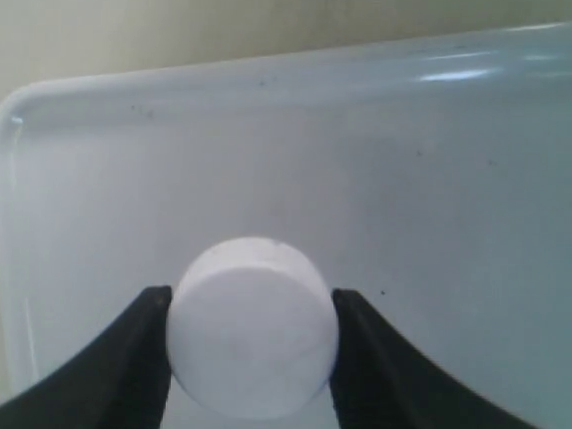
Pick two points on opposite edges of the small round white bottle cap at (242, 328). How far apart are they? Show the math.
True span ≈ 3.6 cm
Edges: (167, 328), (337, 328)
Span in pixels = 337 - 167 = 170 px
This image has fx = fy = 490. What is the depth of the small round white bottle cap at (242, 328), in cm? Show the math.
Distance = focal length * true span / span in pixels = 490 * 3.6 / 170 = 10.4 cm
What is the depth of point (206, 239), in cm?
20.2
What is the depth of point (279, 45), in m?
0.186
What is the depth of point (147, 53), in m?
0.199
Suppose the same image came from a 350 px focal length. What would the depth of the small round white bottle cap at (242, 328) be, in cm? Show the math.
Distance = focal length * true span / span in pixels = 350 * 3.6 / 170 = 7.4 cm
